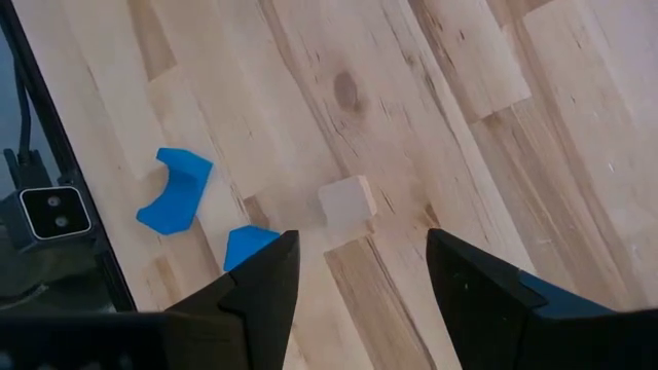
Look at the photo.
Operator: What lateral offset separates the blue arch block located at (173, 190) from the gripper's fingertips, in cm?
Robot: 14.3 to the left
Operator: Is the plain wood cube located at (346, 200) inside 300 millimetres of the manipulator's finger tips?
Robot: Yep
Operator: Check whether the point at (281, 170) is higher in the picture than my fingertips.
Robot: Yep
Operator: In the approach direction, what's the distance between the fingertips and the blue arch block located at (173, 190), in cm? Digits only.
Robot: 15.6
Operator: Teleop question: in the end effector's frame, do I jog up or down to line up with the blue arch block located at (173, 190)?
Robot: down
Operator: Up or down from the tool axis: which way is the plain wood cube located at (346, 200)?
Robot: down
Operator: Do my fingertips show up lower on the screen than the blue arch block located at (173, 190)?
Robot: Yep
